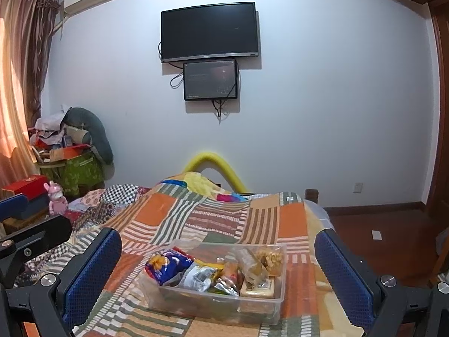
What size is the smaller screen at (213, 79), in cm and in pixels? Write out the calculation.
Actual size ~ 37.9 cm
Endpoints: (183, 81), (236, 78)
Size in pixels = sqrt((236 - 183)**2 + (81 - 78)**2) = 53 px
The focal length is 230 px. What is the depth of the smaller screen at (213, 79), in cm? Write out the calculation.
Depth = focal length * actual size / size in pixels = 230 * 37.9 / 53 = 164.5 cm
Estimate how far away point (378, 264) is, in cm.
110.9
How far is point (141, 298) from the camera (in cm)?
41.1
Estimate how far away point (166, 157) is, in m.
1.855
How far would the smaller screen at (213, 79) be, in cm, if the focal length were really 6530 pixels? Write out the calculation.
Depth = focal length * actual size / size in pixels = 6530 * 37.9 / 53 = 4669.6 cm
